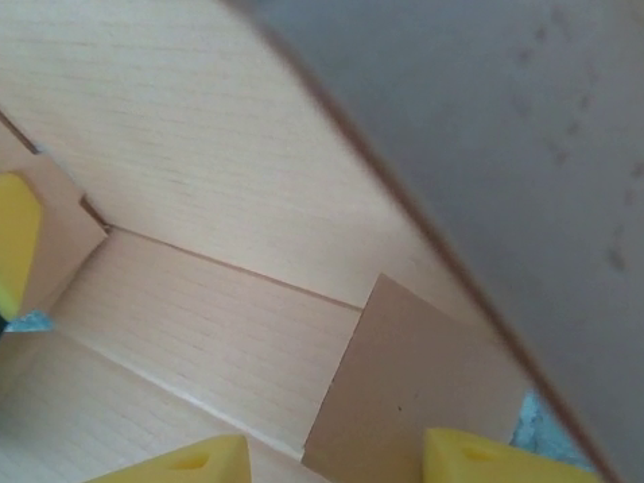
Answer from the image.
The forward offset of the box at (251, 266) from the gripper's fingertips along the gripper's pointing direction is 5.9 cm.
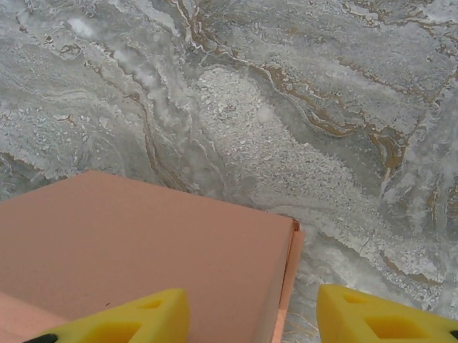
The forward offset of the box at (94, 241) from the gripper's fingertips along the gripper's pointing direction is 4.0 cm.
